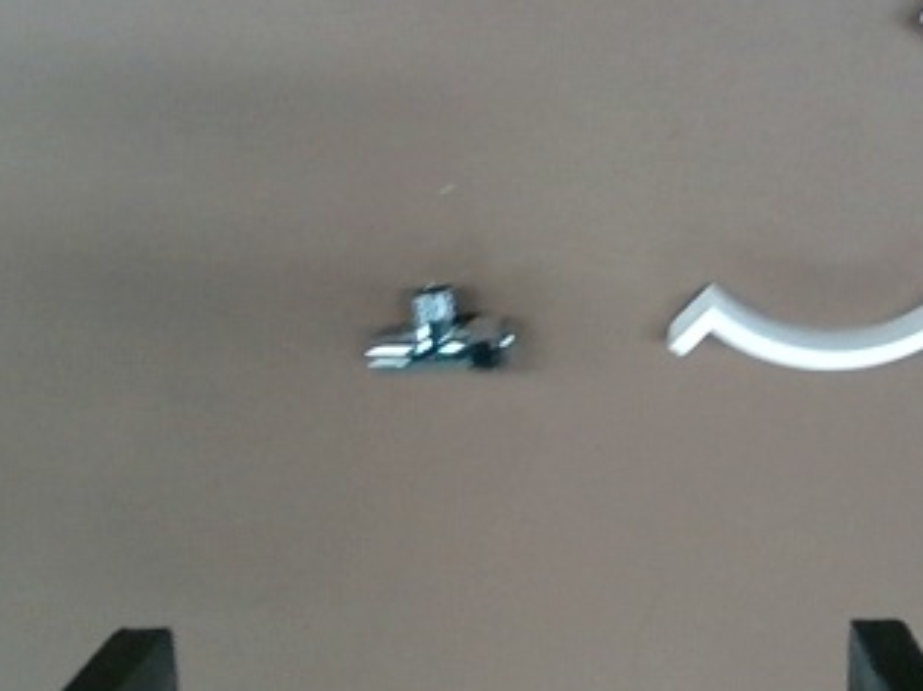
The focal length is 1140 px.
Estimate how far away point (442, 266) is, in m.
0.50
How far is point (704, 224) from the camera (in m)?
0.49
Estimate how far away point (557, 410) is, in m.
0.51
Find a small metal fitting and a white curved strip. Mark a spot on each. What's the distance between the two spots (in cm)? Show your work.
Small metal fitting: pixel (442, 336), depth ≈ 49.4 cm
White curved strip: pixel (715, 316), depth ≈ 48.4 cm
Gap across the image ≈ 11.8 cm
Depth gap = 49.4 - 48.4 = 1.0 cm
Distance = √(gap across the image² + depth gap²) = √(11.8² + 1.0²) = 11.8 cm
